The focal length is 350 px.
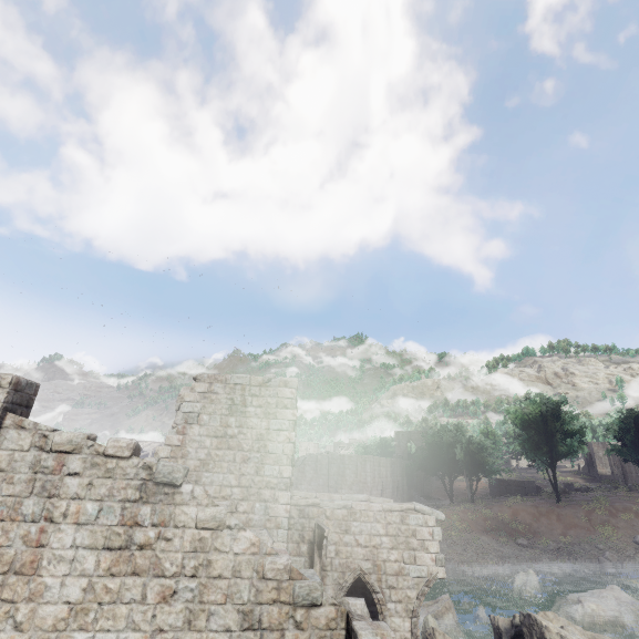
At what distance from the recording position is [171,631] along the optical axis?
737 cm

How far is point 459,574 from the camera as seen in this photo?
30.3 m

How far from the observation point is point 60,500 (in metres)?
7.79

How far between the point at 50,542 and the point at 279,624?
5.35 meters

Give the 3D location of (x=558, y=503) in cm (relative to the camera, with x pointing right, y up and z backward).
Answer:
(2674, -2085, -4047)

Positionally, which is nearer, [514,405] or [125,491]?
[125,491]

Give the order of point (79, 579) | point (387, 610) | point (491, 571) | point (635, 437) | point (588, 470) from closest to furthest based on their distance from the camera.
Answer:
point (79, 579)
point (387, 610)
point (491, 571)
point (635, 437)
point (588, 470)

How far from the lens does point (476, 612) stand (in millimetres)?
22913

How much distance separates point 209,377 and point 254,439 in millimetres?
3086

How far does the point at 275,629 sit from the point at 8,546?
237 inches

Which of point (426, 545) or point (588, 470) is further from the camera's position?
point (588, 470)

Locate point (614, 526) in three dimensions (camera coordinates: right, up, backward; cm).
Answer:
(2937, -2091, -3624)

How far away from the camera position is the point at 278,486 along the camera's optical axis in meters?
13.0

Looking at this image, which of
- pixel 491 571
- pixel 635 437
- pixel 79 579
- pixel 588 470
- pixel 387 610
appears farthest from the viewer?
pixel 588 470

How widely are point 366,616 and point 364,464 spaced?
31650mm

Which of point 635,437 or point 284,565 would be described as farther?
point 635,437

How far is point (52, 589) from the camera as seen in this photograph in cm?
719

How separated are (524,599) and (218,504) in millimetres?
29019

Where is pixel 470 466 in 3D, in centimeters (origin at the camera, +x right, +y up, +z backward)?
(1991, -1984, -4761)

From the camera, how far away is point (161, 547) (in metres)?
7.86

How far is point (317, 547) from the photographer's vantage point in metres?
12.1

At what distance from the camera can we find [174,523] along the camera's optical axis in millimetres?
8097

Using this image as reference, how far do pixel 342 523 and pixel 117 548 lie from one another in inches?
336
